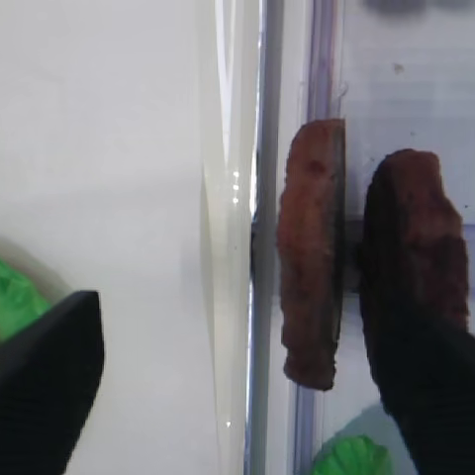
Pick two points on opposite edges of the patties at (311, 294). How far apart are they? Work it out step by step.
True span ~ 8.6 cm
Opposite edges: (310, 122), (312, 388)
Apparent span = sqrt((312 - 310)**2 + (388 - 122)**2) = 266 px
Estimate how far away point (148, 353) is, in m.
0.23
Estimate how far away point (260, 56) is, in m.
0.22
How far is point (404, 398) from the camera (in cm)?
10.5
